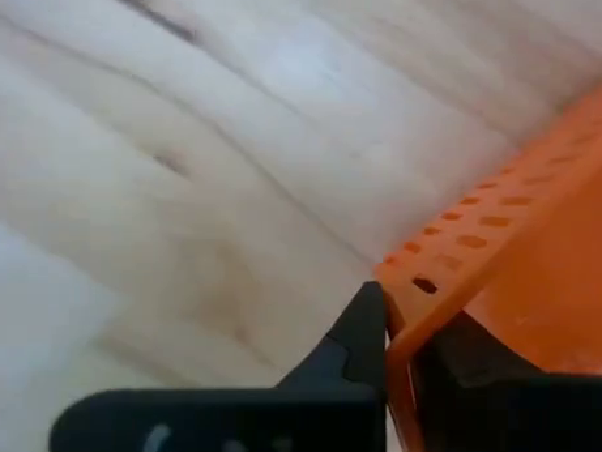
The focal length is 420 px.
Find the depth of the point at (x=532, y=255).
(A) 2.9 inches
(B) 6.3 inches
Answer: B
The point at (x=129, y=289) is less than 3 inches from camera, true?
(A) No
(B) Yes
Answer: A
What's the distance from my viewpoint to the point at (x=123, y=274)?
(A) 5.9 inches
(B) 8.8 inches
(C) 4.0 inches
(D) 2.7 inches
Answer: A
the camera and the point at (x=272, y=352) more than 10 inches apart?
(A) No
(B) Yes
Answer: A
